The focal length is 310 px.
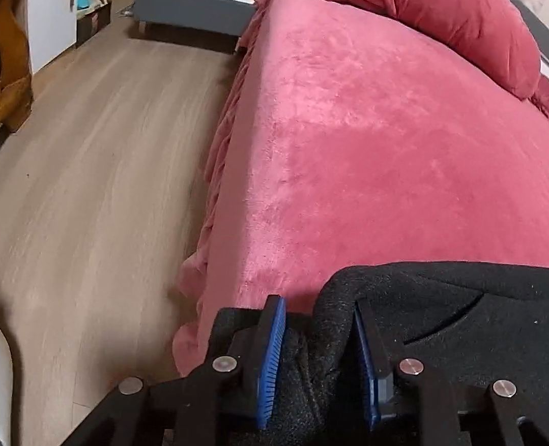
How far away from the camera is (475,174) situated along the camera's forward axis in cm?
30.1

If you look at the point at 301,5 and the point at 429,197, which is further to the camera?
the point at 301,5

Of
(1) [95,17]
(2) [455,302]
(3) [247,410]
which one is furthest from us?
(1) [95,17]

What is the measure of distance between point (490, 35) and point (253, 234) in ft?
3.100

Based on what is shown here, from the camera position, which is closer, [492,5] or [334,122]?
[334,122]

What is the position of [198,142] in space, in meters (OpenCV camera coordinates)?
(-0.227, -0.233, 0.870)

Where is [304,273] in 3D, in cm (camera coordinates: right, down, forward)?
(1.8, 3.1, 18.8)

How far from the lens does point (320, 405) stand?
0.091 metres

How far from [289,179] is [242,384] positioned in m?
0.177

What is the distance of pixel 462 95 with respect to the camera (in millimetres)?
454

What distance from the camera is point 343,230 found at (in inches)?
8.27

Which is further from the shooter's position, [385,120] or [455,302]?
[385,120]

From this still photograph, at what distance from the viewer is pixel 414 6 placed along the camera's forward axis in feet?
1.987

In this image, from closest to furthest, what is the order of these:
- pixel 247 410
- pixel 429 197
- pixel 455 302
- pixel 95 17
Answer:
pixel 247 410, pixel 455 302, pixel 429 197, pixel 95 17

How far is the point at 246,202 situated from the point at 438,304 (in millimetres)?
148

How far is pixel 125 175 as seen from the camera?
740 millimetres

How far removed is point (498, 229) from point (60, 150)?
0.983 m

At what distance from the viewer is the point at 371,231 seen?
0.215 metres

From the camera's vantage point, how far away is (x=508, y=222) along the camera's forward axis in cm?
26.9

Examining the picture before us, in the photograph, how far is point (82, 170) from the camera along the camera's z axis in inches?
27.77

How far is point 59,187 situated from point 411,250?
0.802 metres

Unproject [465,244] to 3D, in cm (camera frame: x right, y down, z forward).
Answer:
(16.3, 1.9, 23.1)

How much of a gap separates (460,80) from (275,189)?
0.558 metres
